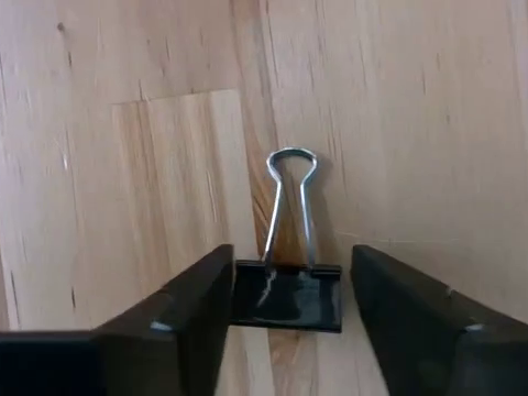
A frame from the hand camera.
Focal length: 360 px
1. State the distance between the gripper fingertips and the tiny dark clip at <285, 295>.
1.1 cm.
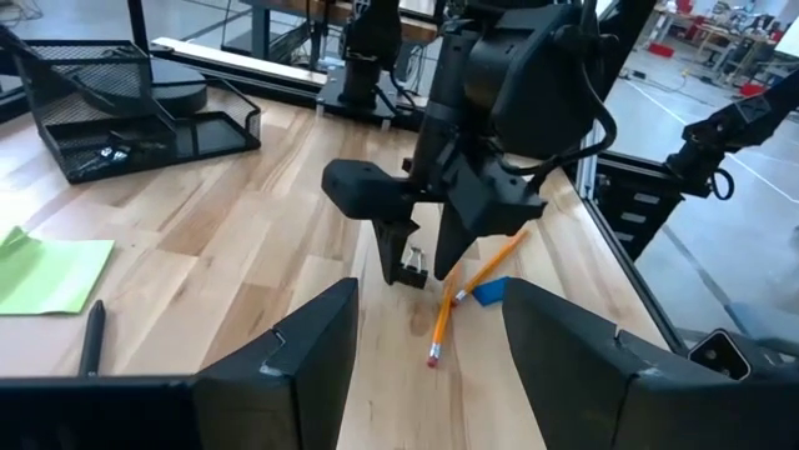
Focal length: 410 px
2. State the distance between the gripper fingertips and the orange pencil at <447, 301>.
26.9 cm.
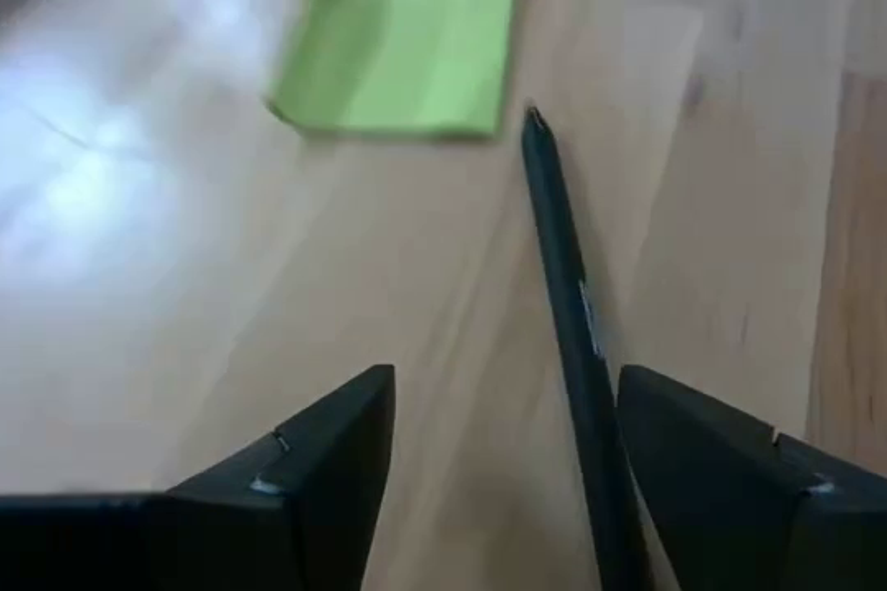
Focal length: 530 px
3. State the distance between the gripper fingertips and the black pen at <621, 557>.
4.0 cm.
